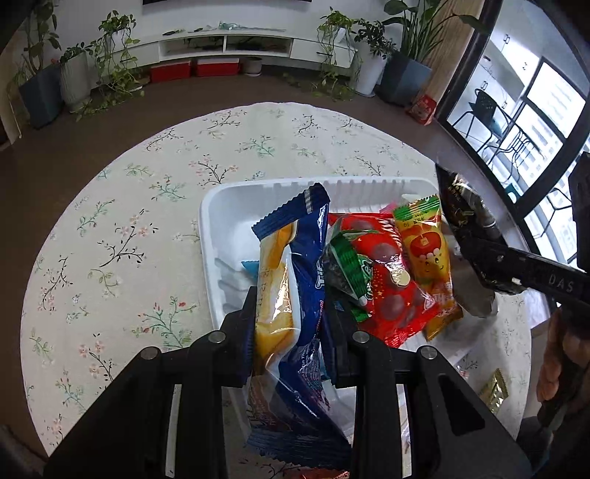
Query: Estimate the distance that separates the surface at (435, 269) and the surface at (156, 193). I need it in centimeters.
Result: 25.3 centimeters
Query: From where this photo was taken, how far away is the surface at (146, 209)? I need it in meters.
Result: 0.183 meters.
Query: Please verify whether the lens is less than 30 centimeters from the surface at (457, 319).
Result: Yep
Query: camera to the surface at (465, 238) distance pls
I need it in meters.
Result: About 0.151 meters.
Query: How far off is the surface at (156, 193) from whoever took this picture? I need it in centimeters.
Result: About 19.6 centimeters from the camera.
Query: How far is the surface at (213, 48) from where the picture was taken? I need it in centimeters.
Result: Roughly 124.0 centimeters.
